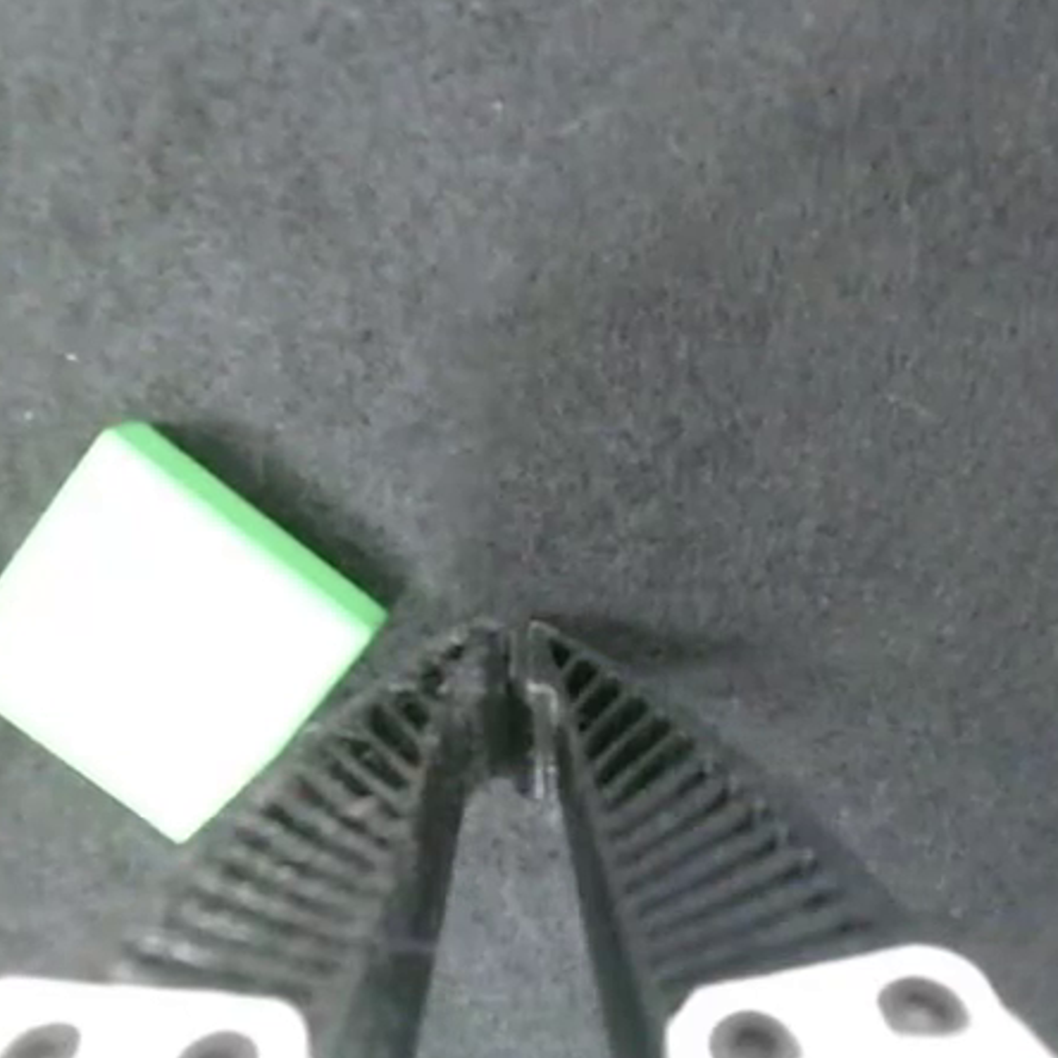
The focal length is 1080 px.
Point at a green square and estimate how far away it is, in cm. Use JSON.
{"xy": [160, 637], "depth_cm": 11.7}
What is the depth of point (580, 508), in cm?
12.0
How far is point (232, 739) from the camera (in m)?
0.119
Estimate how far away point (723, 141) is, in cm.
11.2
